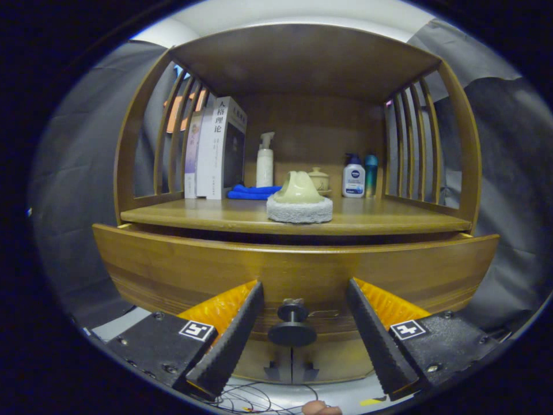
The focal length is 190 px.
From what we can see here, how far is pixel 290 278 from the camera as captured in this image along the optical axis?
0.449 feet

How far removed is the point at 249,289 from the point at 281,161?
0.45m

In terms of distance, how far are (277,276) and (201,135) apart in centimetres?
38.5

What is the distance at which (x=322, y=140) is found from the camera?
0.50 m

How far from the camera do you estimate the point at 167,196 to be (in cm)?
34.5

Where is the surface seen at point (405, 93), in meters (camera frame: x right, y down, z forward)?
(0.308, -0.344, 0.293)

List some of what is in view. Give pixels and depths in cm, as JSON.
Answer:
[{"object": "upright books", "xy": [220, 150], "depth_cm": 36.9}, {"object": "little round knob", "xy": [292, 331], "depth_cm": 9.9}]

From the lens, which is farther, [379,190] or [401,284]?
[379,190]

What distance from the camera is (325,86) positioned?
40.6 cm

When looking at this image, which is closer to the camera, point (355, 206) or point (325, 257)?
point (325, 257)

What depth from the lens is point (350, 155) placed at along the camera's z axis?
0.48 metres

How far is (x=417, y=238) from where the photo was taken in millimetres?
173

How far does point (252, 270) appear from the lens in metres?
0.14

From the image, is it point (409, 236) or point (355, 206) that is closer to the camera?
point (409, 236)

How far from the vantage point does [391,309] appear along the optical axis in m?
0.08

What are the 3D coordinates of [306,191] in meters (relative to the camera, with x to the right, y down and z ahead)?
(0.030, -0.018, 0.186)

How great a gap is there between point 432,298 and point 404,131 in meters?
0.45

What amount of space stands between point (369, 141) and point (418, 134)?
196 millimetres
